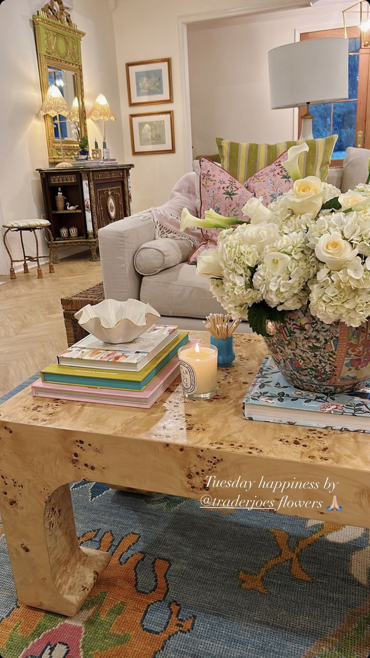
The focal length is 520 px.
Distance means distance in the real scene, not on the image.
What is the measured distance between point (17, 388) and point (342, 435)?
1681mm

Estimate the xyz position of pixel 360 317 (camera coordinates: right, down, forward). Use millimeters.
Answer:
(257, -17, 762)

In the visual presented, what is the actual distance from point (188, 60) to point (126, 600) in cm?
635

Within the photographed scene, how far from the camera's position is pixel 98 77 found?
18.8 ft

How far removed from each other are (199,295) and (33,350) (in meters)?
1.07

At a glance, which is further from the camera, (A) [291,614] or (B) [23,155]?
(B) [23,155]

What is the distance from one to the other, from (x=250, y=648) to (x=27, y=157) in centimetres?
462

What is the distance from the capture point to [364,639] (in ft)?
3.15

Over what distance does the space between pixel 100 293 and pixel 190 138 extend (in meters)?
4.37

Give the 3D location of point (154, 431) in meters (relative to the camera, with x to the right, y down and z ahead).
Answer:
(-0.05, 0.17, 0.89)

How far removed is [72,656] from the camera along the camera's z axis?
3.18 feet

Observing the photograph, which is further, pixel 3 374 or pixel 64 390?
pixel 3 374

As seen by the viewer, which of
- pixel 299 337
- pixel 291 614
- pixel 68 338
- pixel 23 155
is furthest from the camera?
pixel 23 155

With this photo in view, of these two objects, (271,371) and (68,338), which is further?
(68,338)

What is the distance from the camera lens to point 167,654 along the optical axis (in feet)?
3.15

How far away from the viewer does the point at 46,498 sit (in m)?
1.01

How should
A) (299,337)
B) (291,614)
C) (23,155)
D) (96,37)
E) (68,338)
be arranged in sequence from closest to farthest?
(299,337) → (291,614) → (68,338) → (23,155) → (96,37)

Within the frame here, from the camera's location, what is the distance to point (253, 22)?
20.7ft

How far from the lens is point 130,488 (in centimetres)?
147

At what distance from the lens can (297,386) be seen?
93 centimetres

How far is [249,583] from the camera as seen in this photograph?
43.6 inches

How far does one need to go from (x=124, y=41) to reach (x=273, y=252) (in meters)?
6.20

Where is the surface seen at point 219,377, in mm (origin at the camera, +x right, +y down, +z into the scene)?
(73, 102, 1109)
